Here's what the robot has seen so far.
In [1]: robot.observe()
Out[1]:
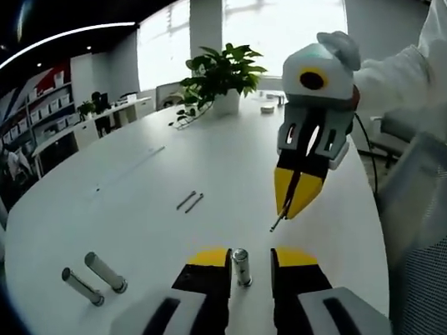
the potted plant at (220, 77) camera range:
0.722 metres
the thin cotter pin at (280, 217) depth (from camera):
0.157 metres
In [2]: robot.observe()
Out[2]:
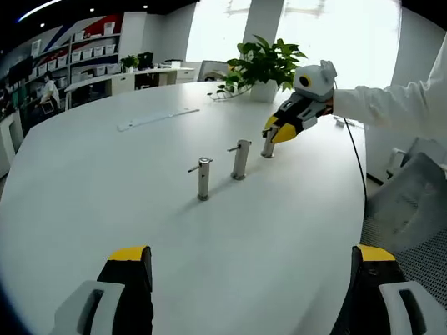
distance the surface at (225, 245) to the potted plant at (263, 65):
0.819 metres
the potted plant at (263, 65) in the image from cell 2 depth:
0.736 metres
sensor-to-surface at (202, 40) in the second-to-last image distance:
2.327 metres
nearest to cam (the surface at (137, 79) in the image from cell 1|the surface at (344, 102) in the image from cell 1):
The surface at (344, 102) in the image from cell 1
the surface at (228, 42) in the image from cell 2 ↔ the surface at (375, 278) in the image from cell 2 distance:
3.766 metres
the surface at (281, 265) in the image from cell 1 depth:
0.083 metres
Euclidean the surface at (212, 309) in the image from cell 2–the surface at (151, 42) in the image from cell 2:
6.093 metres
